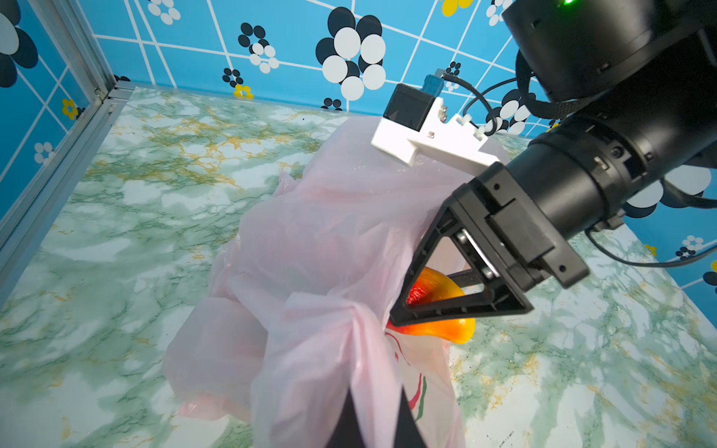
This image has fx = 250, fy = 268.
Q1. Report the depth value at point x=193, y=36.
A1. Around 459 mm.

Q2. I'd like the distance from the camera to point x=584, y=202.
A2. Maybe 132 mm.

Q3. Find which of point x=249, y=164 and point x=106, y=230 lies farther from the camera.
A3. point x=249, y=164

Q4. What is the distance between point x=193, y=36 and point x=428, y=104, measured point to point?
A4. approx 525 mm

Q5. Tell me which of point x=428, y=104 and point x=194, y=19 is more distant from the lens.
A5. Farther: point x=194, y=19

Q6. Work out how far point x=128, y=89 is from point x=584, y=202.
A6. 684 mm

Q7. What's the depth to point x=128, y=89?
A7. That's 462 mm.

